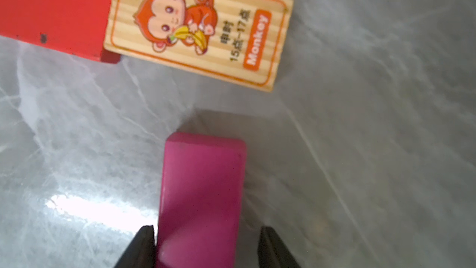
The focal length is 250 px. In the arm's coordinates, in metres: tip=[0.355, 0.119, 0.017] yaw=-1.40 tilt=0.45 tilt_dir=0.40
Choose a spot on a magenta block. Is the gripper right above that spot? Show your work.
Magenta block: pixel (200, 204)
Where the gripper would land: (208, 241)
Error right in the picture ≈ -0.002 m
Error up in the picture ≈ 0.019 m
Picture right, in the arm's axes = (cos(yaw), sin(yaw)) = (cos(-1.40), sin(-1.40)) = (0.170, -0.985)
Picture up, in the arm's axes = (-sin(yaw), cos(yaw)) = (0.985, 0.170)
Move = error right × picture right + error up × picture up = -0.002 × (0.170, -0.985) + 0.019 × (0.985, 0.170) = (0.018, 0.005) m
New position = tip + move = (0.355, 0.119) + (0.018, 0.005) = (0.373, 0.124) m
Distance to move = √(0.018² + 0.005²) = 0.019 m
Lined up (within 0.02 m)? 0.019 < 0.02, so yes
